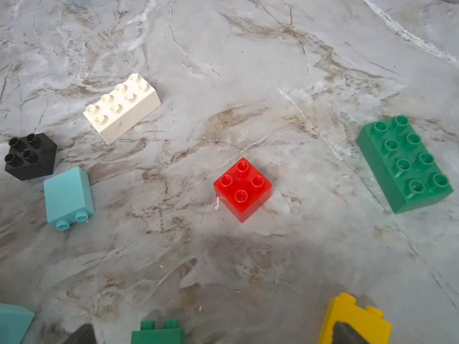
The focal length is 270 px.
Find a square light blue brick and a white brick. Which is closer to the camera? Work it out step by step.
Square light blue brick: pixel (67, 189), depth ≈ 22.1 cm
White brick: pixel (123, 107), depth ≈ 24.7 cm
Compare the depths: 22.1 < 24.7
Answer: square light blue brick
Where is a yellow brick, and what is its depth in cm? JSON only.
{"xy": [366, 320], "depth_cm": 15.6}
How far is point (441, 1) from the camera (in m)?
0.278
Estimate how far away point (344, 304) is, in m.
0.161
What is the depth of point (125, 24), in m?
0.332
